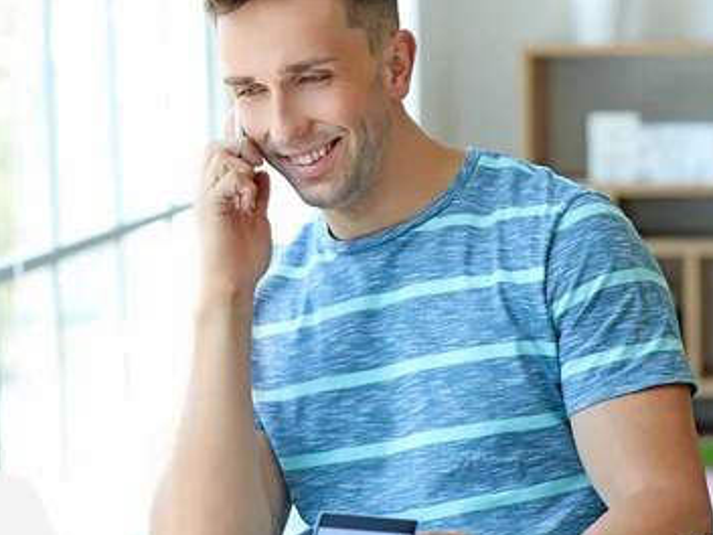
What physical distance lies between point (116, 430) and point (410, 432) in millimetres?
3119

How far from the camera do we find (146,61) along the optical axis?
6.53 meters

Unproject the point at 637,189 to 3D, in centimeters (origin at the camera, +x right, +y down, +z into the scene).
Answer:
(82, -23, 838)

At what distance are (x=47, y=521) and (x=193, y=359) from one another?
102cm

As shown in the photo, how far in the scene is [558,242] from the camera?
324cm

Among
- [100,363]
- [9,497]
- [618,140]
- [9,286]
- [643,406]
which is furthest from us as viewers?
[618,140]

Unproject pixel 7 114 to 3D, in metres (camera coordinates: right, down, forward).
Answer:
(-0.62, -0.27, 5.06)

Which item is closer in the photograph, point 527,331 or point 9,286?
point 527,331

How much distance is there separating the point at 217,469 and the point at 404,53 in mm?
612

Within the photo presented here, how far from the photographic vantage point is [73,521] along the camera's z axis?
6041mm

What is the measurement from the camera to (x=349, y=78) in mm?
3318

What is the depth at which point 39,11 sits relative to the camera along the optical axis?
17.6 ft

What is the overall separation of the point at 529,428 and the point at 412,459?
0.15 m

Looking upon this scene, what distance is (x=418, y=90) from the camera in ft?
25.5

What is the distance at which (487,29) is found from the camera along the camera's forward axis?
9032 millimetres

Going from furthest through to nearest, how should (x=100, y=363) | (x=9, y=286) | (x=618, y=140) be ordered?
(x=618, y=140), (x=100, y=363), (x=9, y=286)

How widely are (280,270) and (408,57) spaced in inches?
12.0

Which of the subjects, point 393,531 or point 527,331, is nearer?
point 393,531

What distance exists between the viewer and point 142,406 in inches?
263

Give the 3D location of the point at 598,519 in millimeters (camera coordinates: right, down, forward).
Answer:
(257, 268, 3044)

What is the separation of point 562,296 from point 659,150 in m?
5.25

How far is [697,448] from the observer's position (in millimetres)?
3083

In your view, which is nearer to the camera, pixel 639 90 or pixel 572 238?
pixel 572 238
